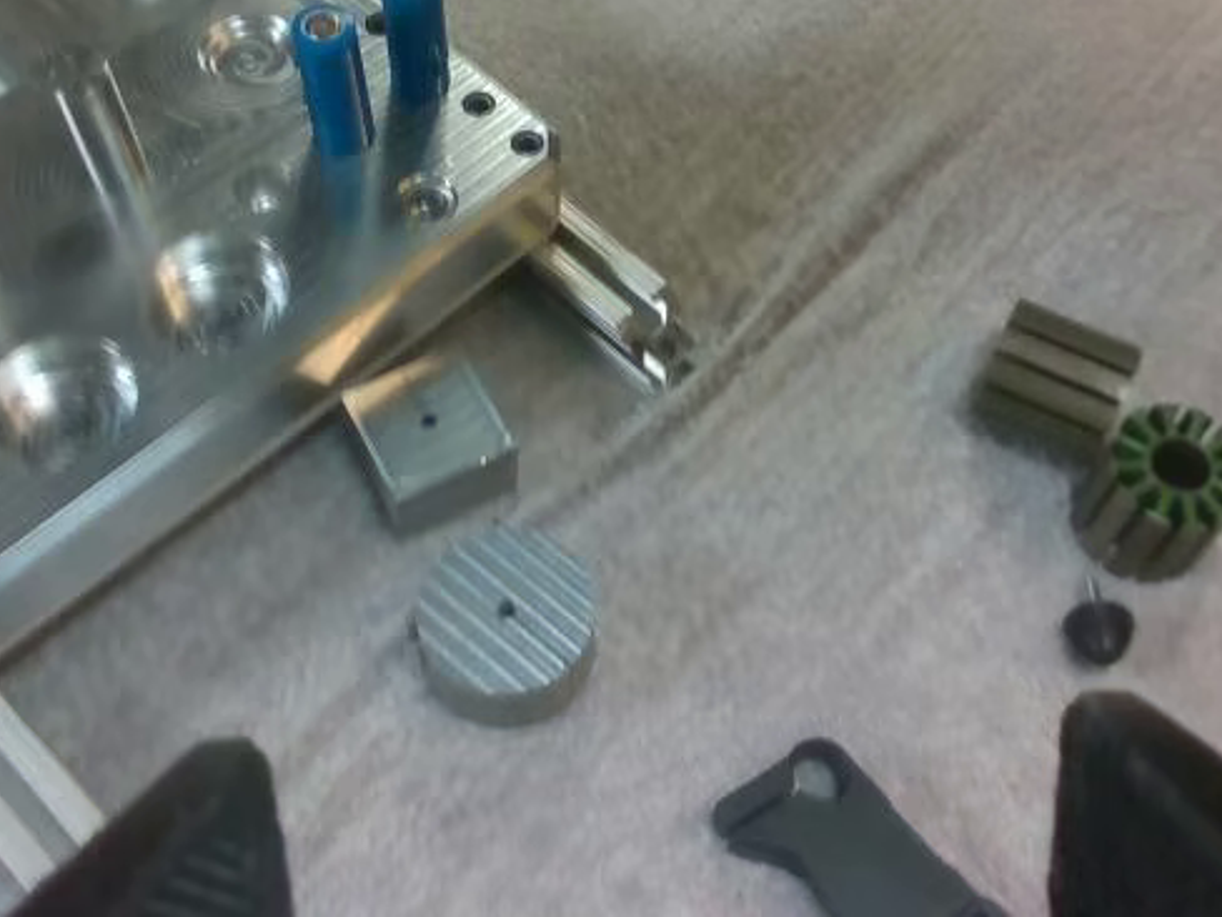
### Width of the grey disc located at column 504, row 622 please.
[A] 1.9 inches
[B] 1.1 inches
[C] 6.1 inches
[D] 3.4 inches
[A] 1.9 inches

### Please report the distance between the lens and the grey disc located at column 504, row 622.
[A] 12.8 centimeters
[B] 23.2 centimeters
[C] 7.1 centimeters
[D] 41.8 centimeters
[D] 41.8 centimeters

